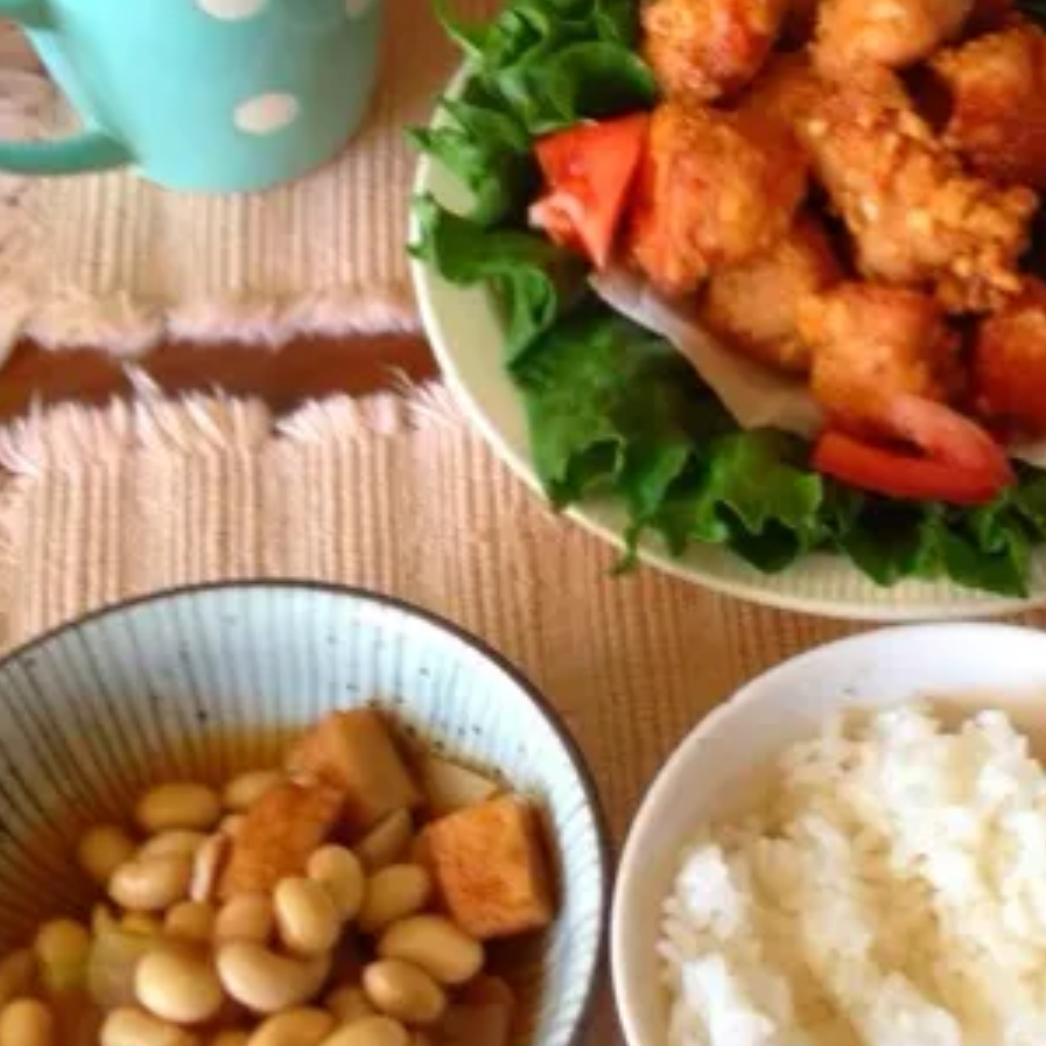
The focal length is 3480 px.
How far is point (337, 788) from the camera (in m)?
0.65
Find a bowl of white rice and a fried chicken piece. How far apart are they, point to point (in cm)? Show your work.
Bowl of white rice: at (963, 960), depth ≈ 64.5 cm
Fried chicken piece: at (914, 197), depth ≈ 70.8 cm
Offset across the image ≈ 14.4 cm
Depth offset = 70.8 - 64.5 = 6.3 cm
Total distance = √(offset across the image² + depth offset²) = √(14.4² + 6.3²) = 15.7 cm
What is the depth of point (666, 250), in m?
0.71
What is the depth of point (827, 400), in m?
0.70
